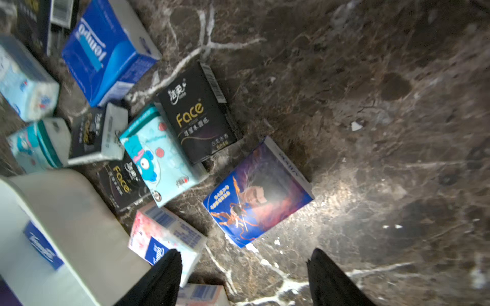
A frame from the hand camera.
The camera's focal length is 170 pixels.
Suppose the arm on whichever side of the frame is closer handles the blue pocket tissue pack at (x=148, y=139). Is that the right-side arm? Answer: no
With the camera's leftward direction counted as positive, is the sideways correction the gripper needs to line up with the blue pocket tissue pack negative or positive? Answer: positive
